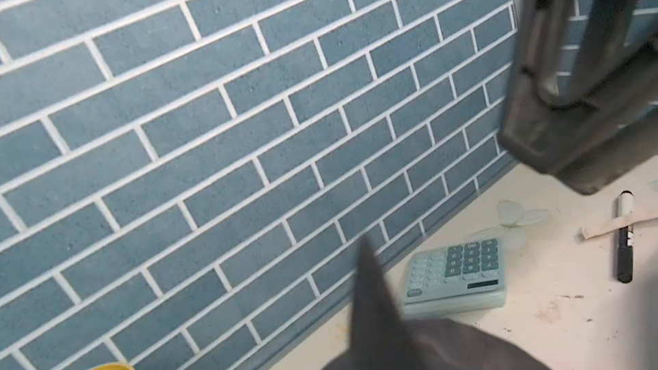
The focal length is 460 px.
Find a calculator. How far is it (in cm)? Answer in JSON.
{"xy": [456, 276], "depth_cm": 53.8}
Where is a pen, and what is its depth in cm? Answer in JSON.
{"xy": [621, 259], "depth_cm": 49.1}
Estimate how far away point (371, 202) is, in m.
0.652
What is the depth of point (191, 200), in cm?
50.3
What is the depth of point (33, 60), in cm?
40.5
